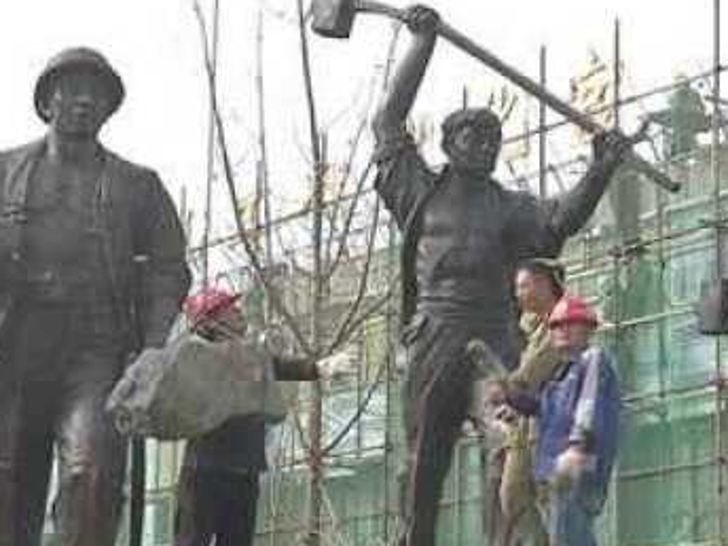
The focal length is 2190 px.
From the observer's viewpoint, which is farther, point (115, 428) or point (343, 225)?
point (343, 225)

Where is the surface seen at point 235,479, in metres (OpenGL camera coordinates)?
(-0.50, -0.81, -8.58)

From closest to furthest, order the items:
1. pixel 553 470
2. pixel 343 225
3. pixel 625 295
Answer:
pixel 553 470 → pixel 343 225 → pixel 625 295

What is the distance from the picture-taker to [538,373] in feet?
26.2

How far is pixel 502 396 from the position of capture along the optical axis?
7.53 metres

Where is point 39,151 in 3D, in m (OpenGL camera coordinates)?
(-1.37, 0.51, -9.21)

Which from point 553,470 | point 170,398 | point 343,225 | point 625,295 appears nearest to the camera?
point 553,470

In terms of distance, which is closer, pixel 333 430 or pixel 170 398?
pixel 170 398

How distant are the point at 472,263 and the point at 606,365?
2202 mm

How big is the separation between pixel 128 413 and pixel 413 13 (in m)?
2.15

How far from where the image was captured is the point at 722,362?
65.0 feet

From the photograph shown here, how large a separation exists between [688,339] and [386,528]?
3.36 metres

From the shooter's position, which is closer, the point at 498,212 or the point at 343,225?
the point at 498,212

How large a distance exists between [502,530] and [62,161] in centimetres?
242

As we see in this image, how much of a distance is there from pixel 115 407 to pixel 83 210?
1142 mm

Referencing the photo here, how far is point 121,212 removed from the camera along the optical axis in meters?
9.12

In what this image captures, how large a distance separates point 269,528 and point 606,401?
1628 cm

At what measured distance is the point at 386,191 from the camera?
9141mm

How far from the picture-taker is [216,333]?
8583 millimetres

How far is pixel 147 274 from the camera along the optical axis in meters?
9.12

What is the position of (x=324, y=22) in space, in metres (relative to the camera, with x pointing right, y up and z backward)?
(-0.17, 1.07, -9.37)

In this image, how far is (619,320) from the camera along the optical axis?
69.1ft

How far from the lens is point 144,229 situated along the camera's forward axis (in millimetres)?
9186
